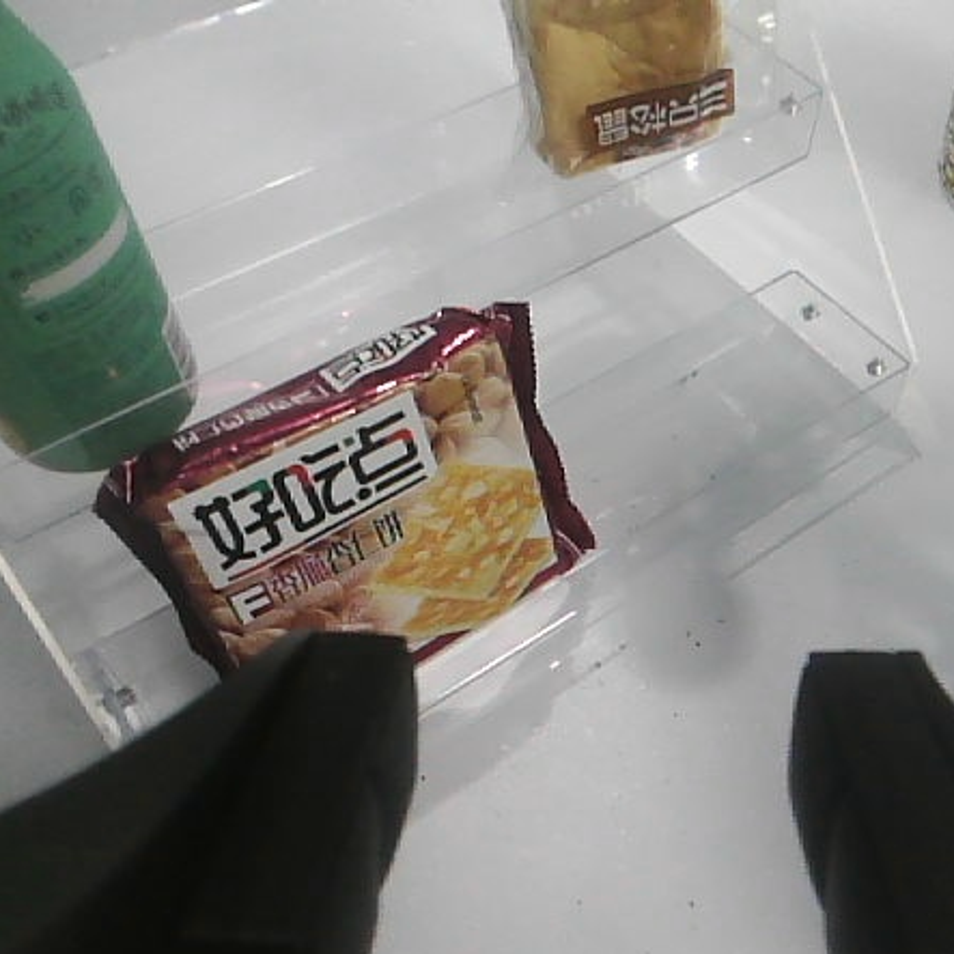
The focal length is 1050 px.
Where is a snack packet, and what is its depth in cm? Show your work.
Pixel: (382, 494)
Endpoints: (177, 605), (541, 428)
Apparent span = sqrt((541 - 177)**2 + (605 - 428)**2) = 405 px
Physical span ~ 13.2 cm
Distance from the camera = focal length * physical span / apparent span = 1050 * 13.2 / 405 = 34.2 cm
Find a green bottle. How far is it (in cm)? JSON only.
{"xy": [50, 313], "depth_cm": 29.2}
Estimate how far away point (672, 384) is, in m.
0.507
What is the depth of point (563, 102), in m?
0.394
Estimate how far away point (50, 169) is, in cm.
27.1
